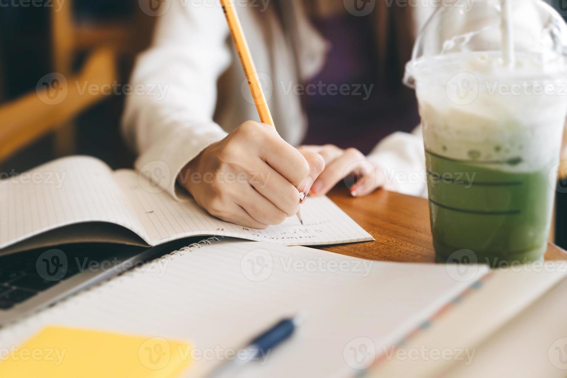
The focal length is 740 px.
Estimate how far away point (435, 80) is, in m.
0.463
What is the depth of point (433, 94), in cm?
46.7
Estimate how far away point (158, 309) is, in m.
0.447
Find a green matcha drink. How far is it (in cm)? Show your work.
Pixel: (488, 210)
Edge pixels: (429, 193), (548, 227)
Span in pixels = √((548 - 429)² + (227 - 193)²) = 124 px
Real span ≈ 7.8 cm
Distance = focal length × real span / span in pixels = 740 × 7.8 / 124 = 46.5 cm
